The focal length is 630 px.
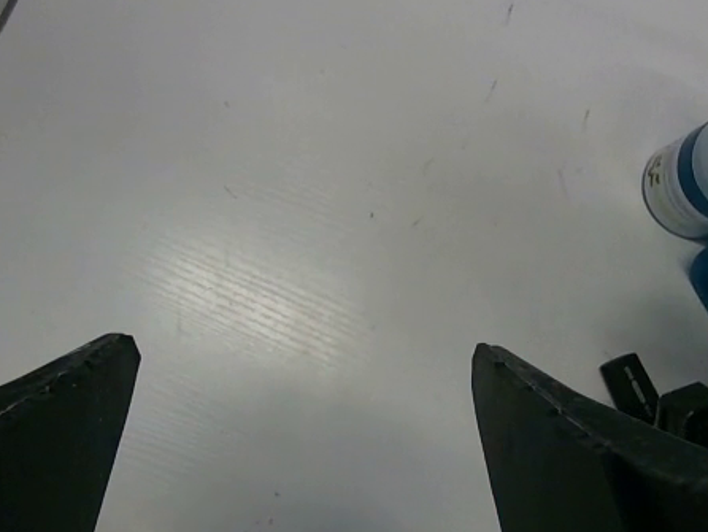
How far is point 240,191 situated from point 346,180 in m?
0.066

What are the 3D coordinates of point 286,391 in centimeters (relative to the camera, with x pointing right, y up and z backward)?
(-4.0, -7.4, -36.3)

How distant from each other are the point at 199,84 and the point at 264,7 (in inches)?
2.65

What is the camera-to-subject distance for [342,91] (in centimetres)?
39.8

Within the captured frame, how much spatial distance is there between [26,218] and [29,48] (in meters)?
0.109

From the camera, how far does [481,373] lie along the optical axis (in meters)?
0.142

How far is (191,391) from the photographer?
1.174 ft

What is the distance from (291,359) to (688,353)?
0.805ft

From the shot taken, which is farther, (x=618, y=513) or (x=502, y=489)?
(x=502, y=489)

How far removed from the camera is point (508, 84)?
16.14 inches

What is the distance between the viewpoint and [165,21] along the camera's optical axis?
15.52 inches

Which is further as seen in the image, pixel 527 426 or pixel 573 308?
pixel 573 308

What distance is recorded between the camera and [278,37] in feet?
1.312

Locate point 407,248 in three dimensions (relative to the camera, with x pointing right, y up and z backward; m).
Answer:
(0.032, 0.010, -0.385)

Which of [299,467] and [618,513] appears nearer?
[618,513]

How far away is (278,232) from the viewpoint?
14.90 inches

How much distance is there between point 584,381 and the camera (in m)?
0.382

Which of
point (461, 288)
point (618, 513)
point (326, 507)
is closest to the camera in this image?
point (618, 513)

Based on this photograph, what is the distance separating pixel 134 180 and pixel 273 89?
10.4cm

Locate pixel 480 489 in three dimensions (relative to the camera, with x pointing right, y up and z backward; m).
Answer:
(0.074, -0.132, -0.365)

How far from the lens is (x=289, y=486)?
1.163 ft

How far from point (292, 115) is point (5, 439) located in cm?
32.5

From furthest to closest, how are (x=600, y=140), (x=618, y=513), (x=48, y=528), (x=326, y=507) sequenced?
(x=600, y=140)
(x=326, y=507)
(x=48, y=528)
(x=618, y=513)
